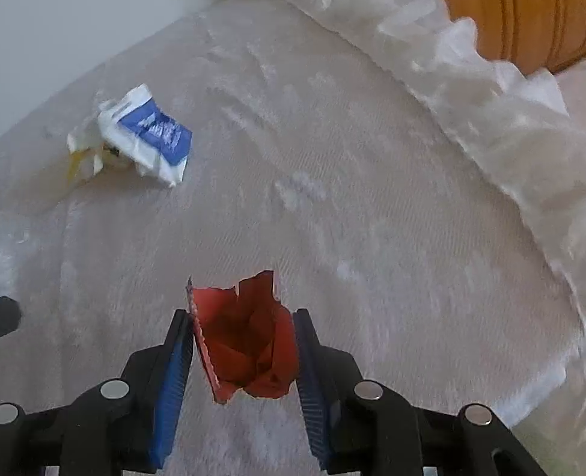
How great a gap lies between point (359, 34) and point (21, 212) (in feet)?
1.25

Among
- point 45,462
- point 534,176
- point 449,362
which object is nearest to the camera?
point 45,462

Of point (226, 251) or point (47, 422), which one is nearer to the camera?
point (47, 422)

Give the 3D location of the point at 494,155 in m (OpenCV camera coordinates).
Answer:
(0.124, -0.048, 0.198)

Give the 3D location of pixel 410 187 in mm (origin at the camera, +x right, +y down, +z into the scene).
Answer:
(70, -29, 210)

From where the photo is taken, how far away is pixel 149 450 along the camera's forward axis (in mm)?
60

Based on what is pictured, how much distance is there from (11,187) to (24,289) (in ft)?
0.59

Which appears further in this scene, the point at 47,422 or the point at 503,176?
the point at 503,176

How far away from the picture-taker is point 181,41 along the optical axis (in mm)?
412

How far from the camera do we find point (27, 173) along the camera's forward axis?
0.35m

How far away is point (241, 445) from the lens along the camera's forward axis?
162mm

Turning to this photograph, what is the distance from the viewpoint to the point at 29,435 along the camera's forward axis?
0.180 ft

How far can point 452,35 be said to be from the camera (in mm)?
242

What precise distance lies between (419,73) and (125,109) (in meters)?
0.21

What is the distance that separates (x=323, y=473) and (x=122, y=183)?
0.26 metres

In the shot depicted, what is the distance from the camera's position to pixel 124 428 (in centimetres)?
6.4

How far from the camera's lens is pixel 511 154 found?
19.2 centimetres
